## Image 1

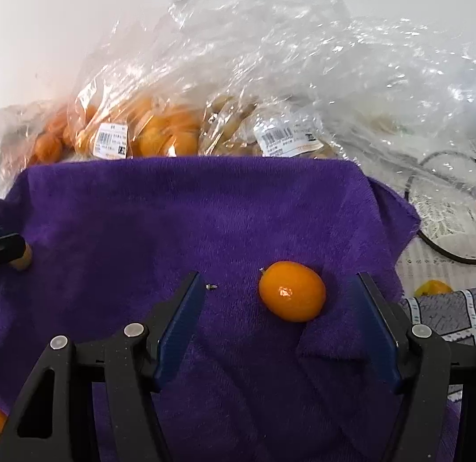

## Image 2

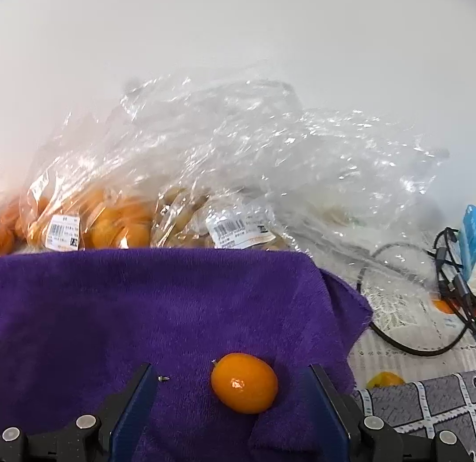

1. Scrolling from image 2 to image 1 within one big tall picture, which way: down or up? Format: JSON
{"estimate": "down"}
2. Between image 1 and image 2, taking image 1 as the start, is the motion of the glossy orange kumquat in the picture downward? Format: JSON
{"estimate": "yes"}
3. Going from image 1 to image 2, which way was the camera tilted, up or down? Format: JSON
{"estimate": "up"}
